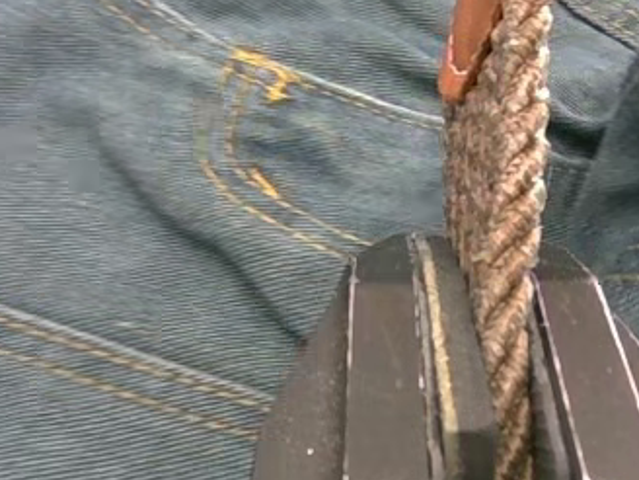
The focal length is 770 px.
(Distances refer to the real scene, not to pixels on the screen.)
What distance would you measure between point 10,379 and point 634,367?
0.463 ft

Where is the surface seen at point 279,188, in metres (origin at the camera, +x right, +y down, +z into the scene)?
(-0.009, -0.012, 0.187)

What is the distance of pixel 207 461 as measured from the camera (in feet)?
0.523

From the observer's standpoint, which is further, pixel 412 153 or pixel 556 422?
pixel 412 153

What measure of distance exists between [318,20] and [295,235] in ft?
0.218

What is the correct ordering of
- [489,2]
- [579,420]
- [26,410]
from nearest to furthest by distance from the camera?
1. [579,420]
2. [489,2]
3. [26,410]

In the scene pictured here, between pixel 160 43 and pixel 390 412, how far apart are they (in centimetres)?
16.5

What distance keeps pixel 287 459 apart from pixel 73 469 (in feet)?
0.374

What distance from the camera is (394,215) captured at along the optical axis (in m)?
0.180

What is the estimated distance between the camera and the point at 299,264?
0.579 ft

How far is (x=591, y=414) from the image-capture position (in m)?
0.059

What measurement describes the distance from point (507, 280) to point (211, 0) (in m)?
0.164

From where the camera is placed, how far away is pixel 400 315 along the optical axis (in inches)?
2.72

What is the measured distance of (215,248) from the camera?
0.594 feet

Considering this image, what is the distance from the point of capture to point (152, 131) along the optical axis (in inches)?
7.68

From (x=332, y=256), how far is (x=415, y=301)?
10.6cm

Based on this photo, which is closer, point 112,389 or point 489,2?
point 489,2

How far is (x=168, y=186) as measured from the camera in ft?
0.620

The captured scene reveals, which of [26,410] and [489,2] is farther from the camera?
[26,410]

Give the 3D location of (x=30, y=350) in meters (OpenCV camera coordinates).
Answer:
(-0.061, 0.024, 0.172)

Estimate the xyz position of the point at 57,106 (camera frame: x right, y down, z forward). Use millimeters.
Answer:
(-63, -33, 196)

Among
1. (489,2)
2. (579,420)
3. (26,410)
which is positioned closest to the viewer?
(579,420)

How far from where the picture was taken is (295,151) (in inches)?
7.53
